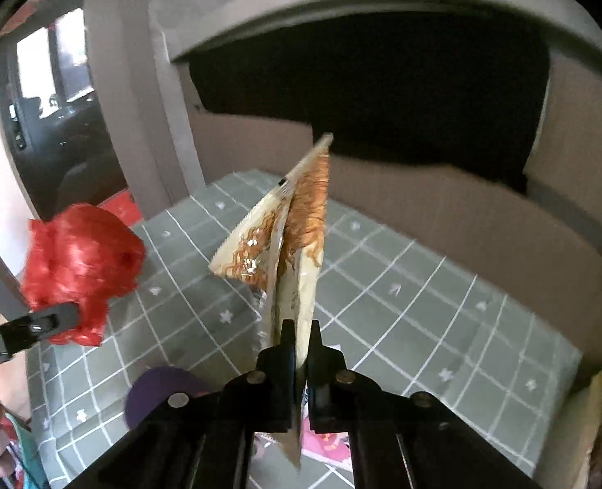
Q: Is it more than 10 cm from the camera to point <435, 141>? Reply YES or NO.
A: YES
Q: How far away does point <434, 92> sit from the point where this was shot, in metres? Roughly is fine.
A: About 0.19 m
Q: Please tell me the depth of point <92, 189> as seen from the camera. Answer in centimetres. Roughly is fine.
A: About 92 cm
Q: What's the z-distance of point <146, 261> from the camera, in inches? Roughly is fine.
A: About 12 in
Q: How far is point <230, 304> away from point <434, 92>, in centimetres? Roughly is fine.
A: About 29 cm
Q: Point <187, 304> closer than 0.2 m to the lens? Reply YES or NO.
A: NO
